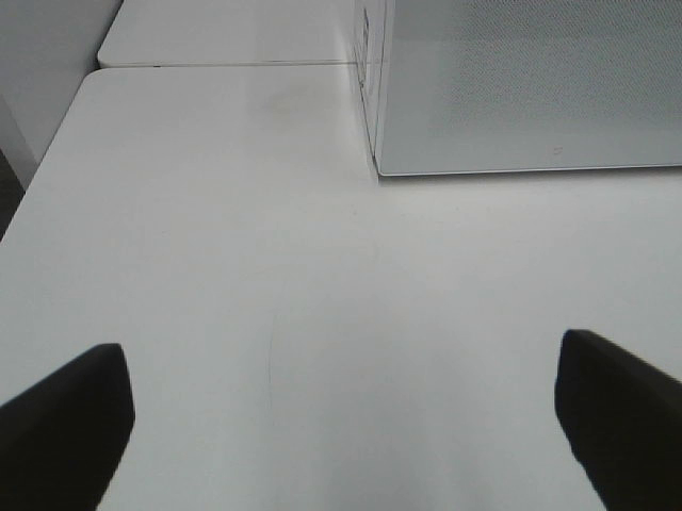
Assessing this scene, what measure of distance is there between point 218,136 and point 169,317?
243 mm

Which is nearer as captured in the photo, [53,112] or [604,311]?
[604,311]

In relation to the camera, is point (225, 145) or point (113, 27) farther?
point (113, 27)

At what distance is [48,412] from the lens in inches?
3.53

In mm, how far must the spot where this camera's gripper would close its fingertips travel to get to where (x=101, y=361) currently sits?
50

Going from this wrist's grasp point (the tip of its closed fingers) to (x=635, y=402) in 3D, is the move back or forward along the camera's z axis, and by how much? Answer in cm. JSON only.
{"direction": "back", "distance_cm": 2.8}

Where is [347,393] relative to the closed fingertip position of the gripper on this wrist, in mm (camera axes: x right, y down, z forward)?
(7, 88, 269)

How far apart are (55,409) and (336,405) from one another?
0.310 meters

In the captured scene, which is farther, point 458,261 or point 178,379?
point 458,261

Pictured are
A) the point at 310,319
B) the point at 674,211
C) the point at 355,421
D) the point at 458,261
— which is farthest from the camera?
the point at 674,211

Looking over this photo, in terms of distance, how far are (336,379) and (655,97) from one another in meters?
0.386

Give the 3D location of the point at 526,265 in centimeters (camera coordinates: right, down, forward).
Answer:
(16.8, 3.0, 47.3)

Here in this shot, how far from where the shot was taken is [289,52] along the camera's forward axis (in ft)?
2.373

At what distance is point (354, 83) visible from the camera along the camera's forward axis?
673 millimetres

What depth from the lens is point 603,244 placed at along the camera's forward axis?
0.492m

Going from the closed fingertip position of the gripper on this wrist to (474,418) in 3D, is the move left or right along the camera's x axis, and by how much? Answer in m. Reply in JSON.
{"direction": "right", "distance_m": 0.097}

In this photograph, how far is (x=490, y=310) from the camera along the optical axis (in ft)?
1.446

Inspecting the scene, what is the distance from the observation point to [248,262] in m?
0.474

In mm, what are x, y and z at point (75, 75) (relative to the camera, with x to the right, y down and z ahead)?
(-325, -194, 654)

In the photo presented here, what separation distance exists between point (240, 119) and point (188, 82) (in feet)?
0.360

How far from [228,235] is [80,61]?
35.5cm

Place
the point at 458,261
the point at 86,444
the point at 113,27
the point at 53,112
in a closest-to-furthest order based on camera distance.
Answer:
the point at 86,444
the point at 458,261
the point at 53,112
the point at 113,27

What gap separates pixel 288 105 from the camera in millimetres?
640

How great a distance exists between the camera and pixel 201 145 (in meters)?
0.587

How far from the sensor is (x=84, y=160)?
569mm

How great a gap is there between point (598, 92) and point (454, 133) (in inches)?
5.12

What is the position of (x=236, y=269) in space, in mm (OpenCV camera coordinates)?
(-92, 33, 467)
